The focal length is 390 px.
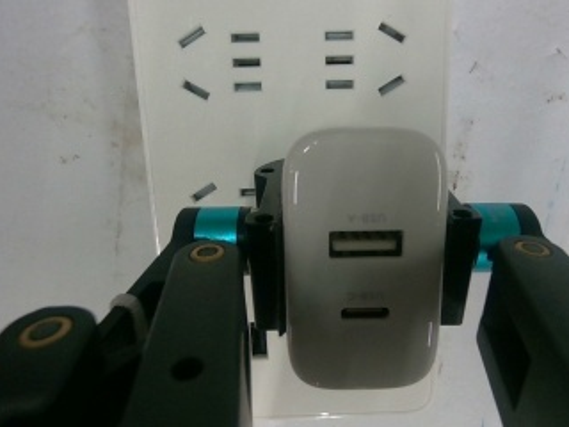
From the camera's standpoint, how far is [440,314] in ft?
0.283

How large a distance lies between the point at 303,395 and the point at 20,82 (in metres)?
0.144

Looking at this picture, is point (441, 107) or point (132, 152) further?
point (132, 152)

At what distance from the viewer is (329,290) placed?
0.086 meters

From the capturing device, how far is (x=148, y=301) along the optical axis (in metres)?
0.079

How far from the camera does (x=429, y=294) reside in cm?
8.4

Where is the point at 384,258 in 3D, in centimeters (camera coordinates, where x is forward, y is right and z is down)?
(8.4, 2.2, 1.0)

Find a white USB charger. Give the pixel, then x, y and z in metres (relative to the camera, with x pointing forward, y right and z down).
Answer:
(361, 267), at (0.085, 0.017, 0.012)

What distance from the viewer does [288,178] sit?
0.083 m

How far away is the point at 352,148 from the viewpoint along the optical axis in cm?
8.0

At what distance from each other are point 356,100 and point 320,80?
1.1 cm

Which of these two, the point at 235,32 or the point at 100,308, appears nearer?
the point at 235,32

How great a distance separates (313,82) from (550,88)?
8.9 cm

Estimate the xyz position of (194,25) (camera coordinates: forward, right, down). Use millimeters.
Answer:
(105, -24, -50)

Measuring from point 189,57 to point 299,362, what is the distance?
0.084 metres

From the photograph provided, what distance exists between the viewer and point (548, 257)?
71mm

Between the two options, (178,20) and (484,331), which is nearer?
(484,331)

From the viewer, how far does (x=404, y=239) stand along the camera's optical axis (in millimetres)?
83
